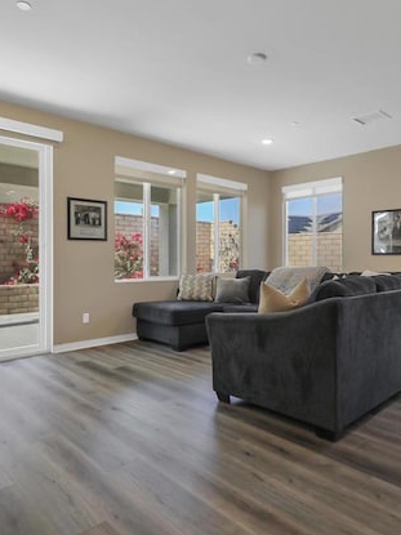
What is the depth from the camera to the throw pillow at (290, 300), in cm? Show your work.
Edge pixels: (259, 298), (311, 293)
Real size across the line of sight: about 35.0 cm
Apparent size = sqrt((311 - 259)^2 + (298 - 293)^2) = 52 px
Focal length: about 380 px
Distance from the camera = focal length * real size / apparent size = 380 * 35.0 / 52 = 255.8 cm
